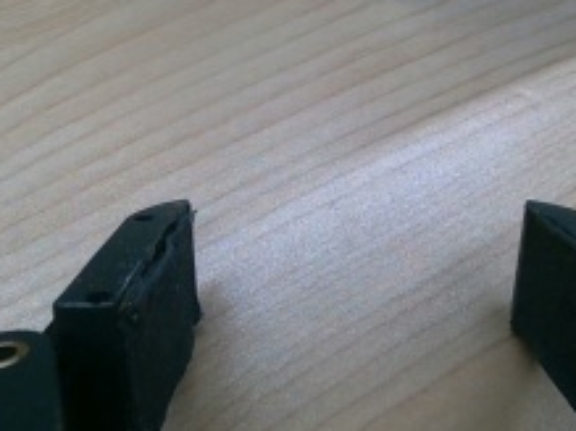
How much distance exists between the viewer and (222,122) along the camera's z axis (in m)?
0.129

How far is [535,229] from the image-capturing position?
0.274ft

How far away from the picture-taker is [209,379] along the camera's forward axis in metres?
0.101

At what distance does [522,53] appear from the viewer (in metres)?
0.138

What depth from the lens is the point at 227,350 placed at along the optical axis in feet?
0.338

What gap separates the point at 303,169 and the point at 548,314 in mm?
59

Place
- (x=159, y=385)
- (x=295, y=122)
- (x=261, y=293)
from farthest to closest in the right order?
(x=295, y=122) > (x=261, y=293) > (x=159, y=385)

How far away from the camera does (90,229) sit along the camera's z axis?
11.6 cm

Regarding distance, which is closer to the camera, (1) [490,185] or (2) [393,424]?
(2) [393,424]

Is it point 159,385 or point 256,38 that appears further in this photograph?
point 256,38

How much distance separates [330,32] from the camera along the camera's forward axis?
14.3 cm

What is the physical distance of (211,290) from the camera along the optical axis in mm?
109

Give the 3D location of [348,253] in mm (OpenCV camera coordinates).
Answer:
(12, 7, 112)

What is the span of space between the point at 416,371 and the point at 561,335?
30mm

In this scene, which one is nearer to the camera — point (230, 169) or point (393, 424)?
point (393, 424)

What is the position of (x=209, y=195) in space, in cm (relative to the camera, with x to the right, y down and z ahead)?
(-1.6, -0.4, 11.9)

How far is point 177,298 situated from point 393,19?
9.7 cm

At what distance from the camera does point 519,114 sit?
12.9cm

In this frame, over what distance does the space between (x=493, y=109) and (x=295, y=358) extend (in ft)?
0.240

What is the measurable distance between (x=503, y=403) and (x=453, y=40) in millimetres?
88

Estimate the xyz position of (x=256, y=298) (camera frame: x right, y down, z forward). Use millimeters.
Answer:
(-6, 16, 108)

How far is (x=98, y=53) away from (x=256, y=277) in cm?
7.2

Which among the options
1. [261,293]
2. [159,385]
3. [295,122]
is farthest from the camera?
[295,122]
